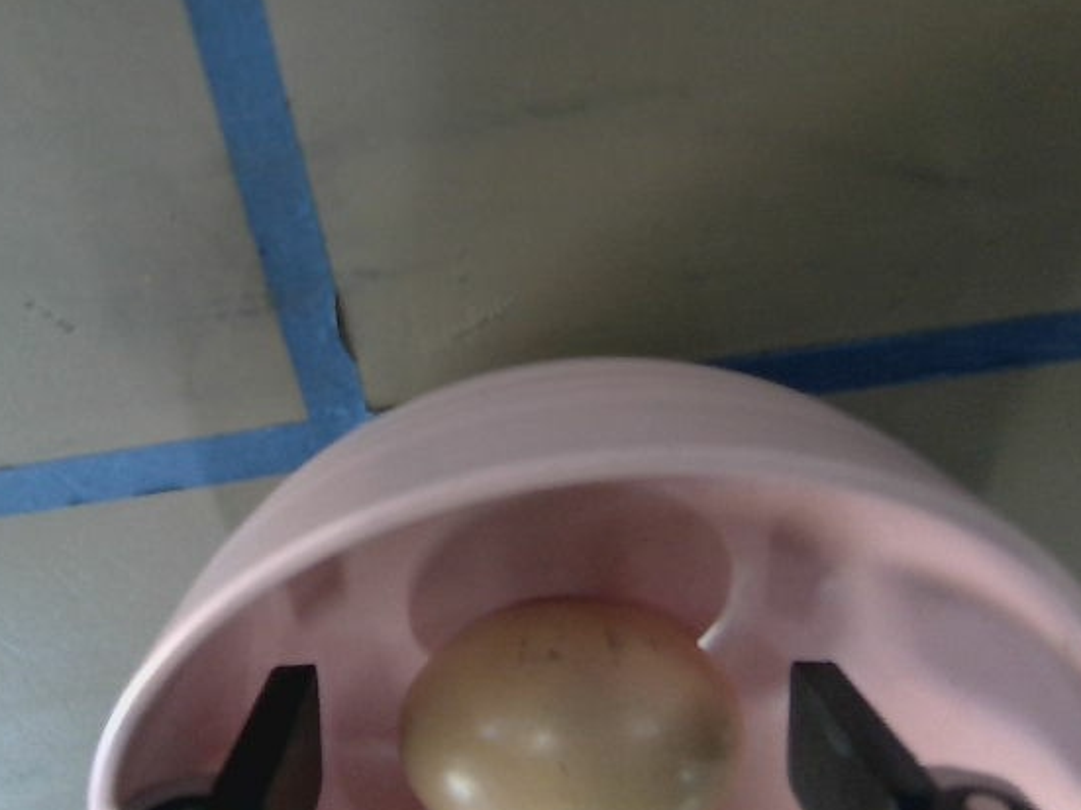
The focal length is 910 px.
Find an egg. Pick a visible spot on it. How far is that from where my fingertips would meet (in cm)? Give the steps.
Where the fingertips would meet: at (550, 697), depth ≈ 16.0 cm
Egg: at (573, 716), depth ≈ 13.5 cm
Forward = object depth - fingertip depth = 13.5 - 16.0 = -2.5 cm
Right of the fingertips ≈ 0.2 cm
Down from the fingertips ≈ -0.6 cm
Straight-line distance = √(forward² + right² + down²) = √((-2.5)² + 0.2² + (-0.6)²) = 2.6 cm
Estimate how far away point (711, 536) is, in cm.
15.3
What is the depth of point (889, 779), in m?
0.110
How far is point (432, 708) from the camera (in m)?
0.142
